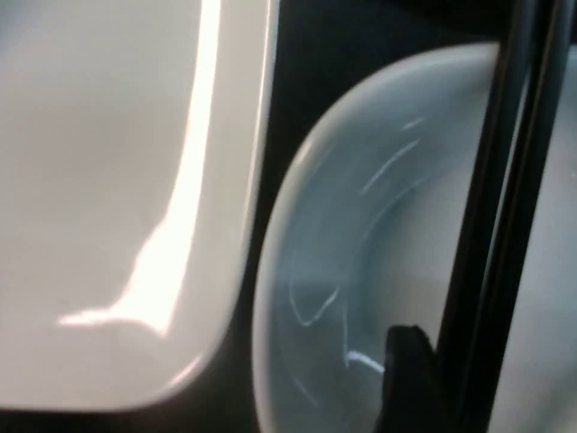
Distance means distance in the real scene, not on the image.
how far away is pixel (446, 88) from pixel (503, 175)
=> 2.8 centimetres.
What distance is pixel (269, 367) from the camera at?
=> 15.3 centimetres.
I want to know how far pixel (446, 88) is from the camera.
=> 14.0 centimetres.
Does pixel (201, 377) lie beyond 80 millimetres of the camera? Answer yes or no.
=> Yes.
